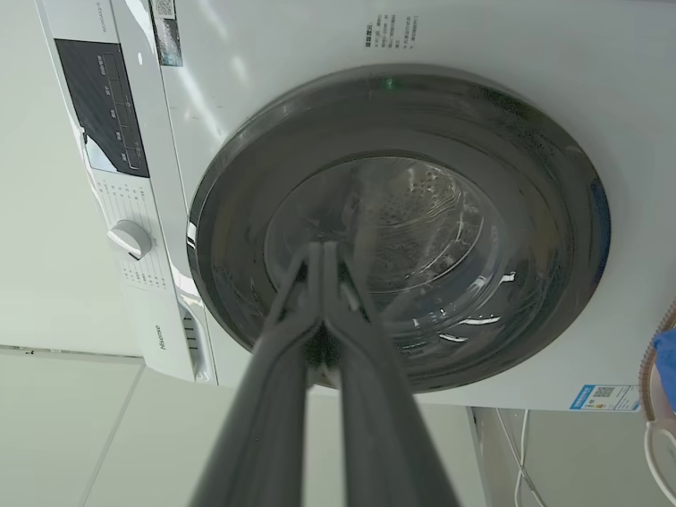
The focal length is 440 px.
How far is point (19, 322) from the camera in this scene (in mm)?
1495

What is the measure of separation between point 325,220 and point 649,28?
38.0 centimetres

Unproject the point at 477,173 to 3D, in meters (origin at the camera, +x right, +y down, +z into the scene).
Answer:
(0.145, -0.085, 0.466)

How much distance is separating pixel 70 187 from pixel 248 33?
1002 millimetres

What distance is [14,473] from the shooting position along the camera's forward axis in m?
1.20

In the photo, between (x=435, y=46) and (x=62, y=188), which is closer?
(x=435, y=46)

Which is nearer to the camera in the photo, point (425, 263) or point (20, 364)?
point (425, 263)

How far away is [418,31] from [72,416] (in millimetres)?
1494

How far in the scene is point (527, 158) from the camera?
43.5 centimetres

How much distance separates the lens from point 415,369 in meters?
0.65

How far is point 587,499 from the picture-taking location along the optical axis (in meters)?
0.97

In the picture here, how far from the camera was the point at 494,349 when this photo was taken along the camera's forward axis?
2.037ft

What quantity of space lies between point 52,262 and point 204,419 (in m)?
0.68

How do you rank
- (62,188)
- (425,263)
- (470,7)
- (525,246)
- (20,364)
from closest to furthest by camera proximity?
1. (470,7)
2. (525,246)
3. (425,263)
4. (62,188)
5. (20,364)

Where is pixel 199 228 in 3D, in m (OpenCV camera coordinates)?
(-0.156, -0.029, 0.490)

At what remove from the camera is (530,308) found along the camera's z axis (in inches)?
22.54

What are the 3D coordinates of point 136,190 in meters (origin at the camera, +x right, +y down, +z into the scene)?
(-0.245, -0.077, 0.523)

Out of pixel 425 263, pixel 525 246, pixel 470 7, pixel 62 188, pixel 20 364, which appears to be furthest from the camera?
pixel 20 364

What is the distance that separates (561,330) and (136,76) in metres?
0.58

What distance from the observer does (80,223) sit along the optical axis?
1236mm

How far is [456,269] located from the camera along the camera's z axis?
2.058 feet

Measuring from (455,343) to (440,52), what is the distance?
395 mm
